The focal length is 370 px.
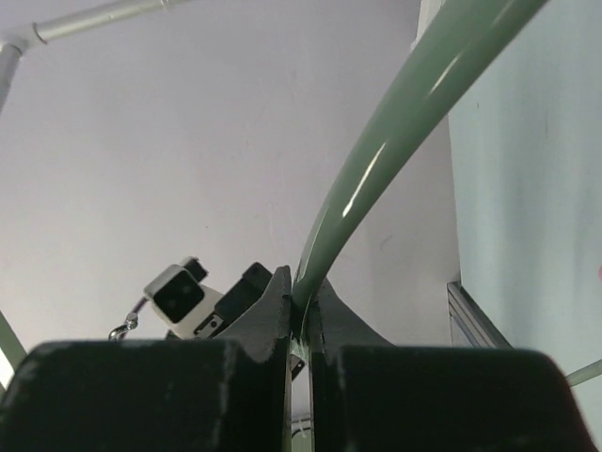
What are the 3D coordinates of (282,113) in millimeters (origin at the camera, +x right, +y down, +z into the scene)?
(-33, -187, 622)

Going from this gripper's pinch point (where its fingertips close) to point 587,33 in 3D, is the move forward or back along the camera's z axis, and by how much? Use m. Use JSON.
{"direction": "forward", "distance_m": 0.127}

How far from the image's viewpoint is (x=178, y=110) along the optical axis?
616 mm

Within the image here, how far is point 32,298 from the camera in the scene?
2.414 feet

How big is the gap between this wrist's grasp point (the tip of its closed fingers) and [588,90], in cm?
29.3

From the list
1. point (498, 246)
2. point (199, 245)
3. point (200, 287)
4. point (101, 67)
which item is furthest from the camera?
point (199, 245)

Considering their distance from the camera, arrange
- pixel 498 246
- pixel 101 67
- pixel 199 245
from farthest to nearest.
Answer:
pixel 199 245
pixel 101 67
pixel 498 246

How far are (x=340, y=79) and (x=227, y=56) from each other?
18.8 centimetres

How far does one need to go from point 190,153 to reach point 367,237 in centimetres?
35.7

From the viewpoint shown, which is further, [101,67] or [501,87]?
[101,67]

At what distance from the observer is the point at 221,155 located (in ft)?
2.112

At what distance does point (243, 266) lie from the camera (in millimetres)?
719

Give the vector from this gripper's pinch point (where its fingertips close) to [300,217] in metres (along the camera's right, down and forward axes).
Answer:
(-0.002, -0.028, 0.538)

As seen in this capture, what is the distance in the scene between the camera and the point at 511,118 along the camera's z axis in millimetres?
402

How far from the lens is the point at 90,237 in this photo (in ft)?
2.267

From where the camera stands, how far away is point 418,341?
2.600 ft

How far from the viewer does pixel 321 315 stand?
0.298 feet

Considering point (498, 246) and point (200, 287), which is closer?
point (200, 287)

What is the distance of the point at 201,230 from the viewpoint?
2.266ft

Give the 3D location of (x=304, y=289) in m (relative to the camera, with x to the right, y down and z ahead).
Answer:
(0.001, 0.018, 0.100)

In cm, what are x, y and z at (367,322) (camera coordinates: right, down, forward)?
(13.7, 20.7, 77.2)

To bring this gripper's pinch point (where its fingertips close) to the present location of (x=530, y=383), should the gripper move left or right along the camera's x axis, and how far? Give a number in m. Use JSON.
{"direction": "right", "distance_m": 0.021}

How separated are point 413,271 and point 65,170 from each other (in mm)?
673

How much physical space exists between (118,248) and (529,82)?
695mm

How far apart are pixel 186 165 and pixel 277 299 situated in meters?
0.592

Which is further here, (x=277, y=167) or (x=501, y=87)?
(x=277, y=167)

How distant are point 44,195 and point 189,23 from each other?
0.401 m
